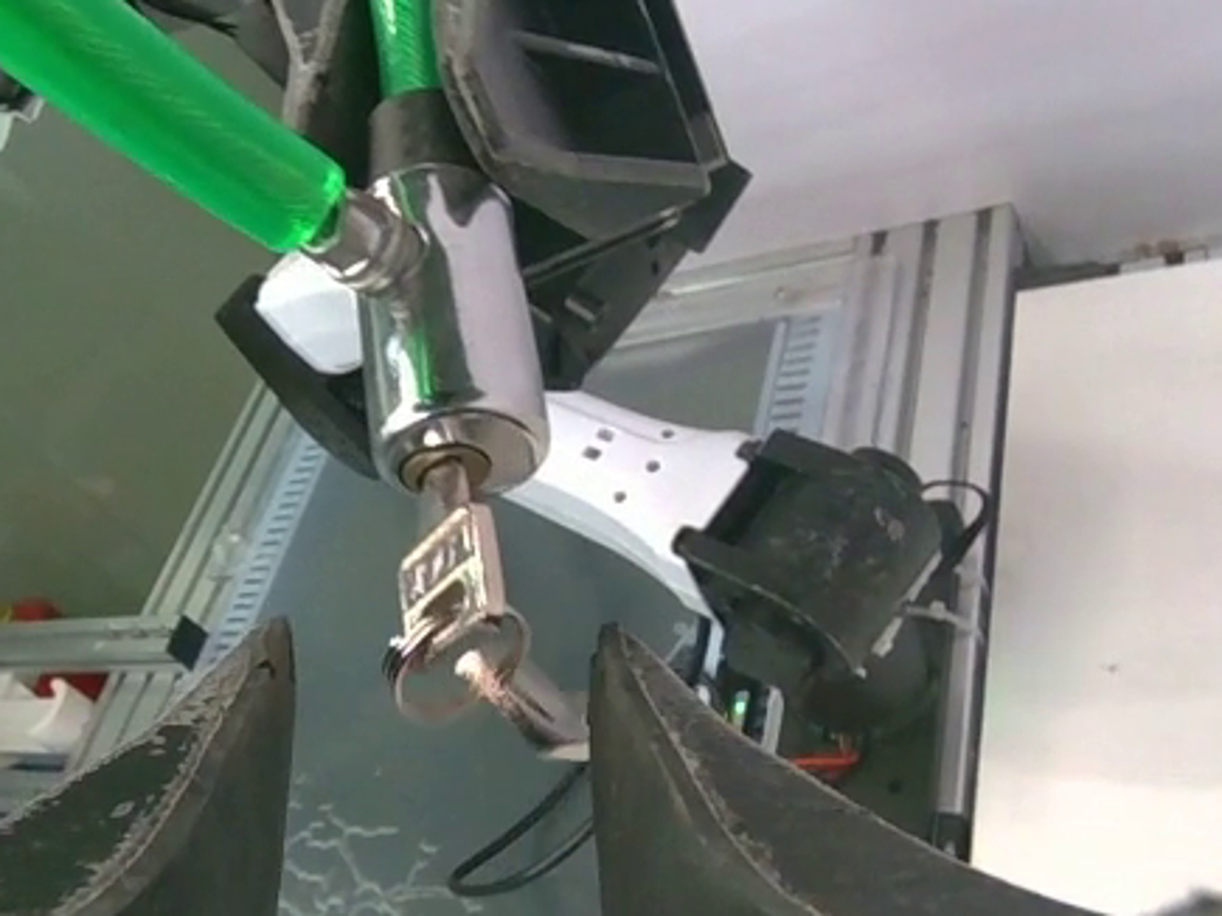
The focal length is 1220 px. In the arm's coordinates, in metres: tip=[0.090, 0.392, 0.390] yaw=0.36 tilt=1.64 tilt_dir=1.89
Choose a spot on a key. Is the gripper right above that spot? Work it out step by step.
Key: at (450, 597)
Going straight down, the gripper lands at: (444, 649)
Gap right in the image ≈ 0.007 m
Gap up in the image ≈ -0.003 m
Image right, in the arm's axes = (cos(yaw), sin(yaw)) = (cos(0.36), sin(0.36)) = (0.936, 0.352)
Image up, in the arm's axes = (-sin(yaw), cos(yaw)) = (-0.352, 0.936)
Move = gap right × image right + gap up × image up = 0.007 × (0.936, 0.352) + (-0.003) × (-0.352, 0.936) = (0.008, 0.000) m
Target = tip + move = (0.090, 0.392) + (0.008, 0.000) = (0.098, 0.392) m
Length of the move = √(0.008² + 0.000²) = 0.008 m
Lined up (within 0.02 m)? 0.008 < 0.02, so yes
